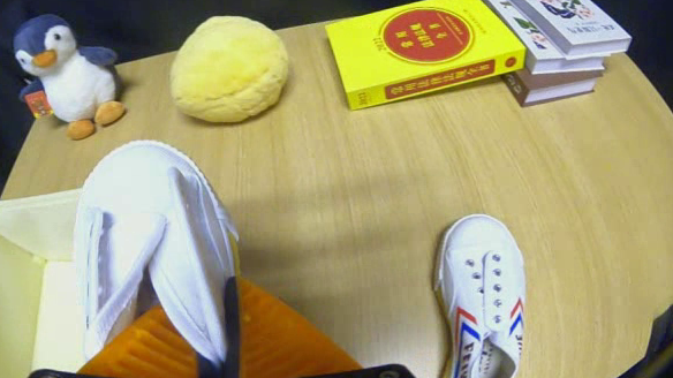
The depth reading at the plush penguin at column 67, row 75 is 41.8 cm.
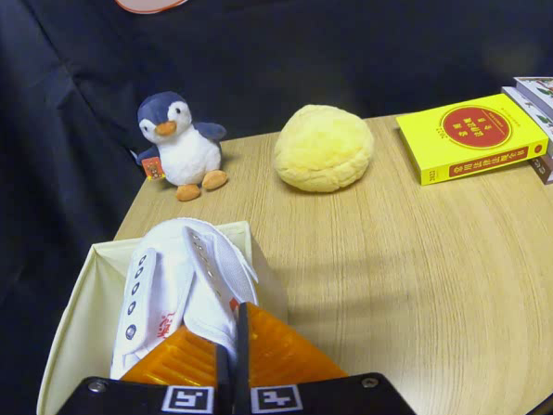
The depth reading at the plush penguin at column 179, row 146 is 50.6 cm.
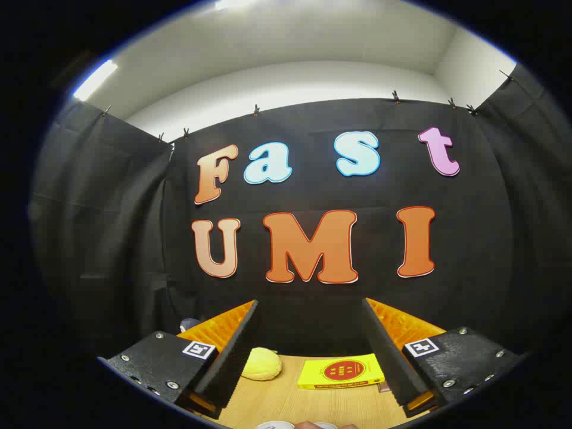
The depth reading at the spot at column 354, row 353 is 56.6 cm.
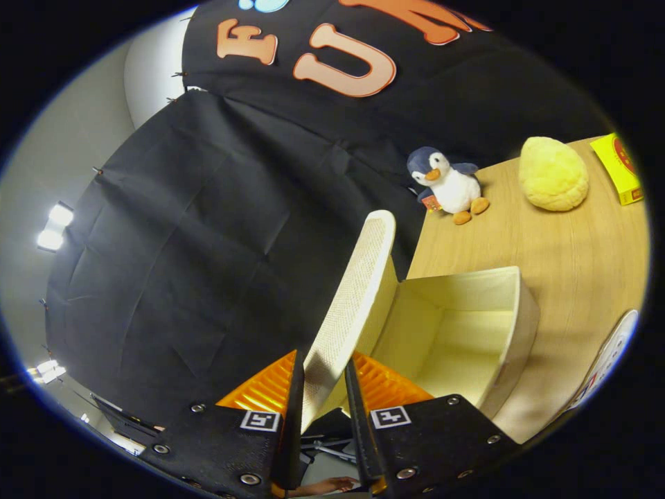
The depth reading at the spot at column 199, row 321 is 66.0 cm.
